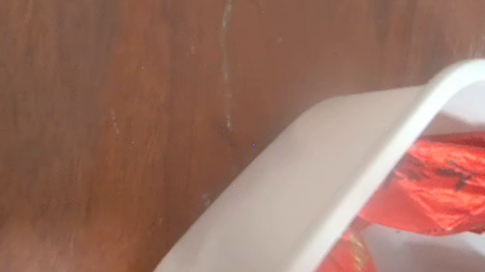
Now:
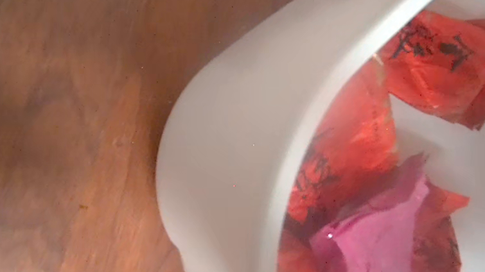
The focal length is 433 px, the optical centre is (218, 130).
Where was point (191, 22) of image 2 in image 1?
[140, 213]
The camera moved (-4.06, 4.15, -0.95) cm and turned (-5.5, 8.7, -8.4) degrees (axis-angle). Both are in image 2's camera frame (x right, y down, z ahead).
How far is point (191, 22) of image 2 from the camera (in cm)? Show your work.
Same point in image 1: (140, 213)
Lens distortion: small, but non-square pixels can throw off triangulation
Estimated depth ≈ 14.9 cm
